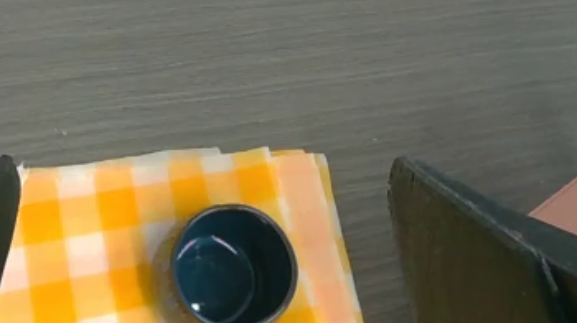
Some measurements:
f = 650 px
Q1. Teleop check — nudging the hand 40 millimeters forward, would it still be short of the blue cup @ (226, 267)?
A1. Yes.

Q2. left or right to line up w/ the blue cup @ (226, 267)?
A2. Right.

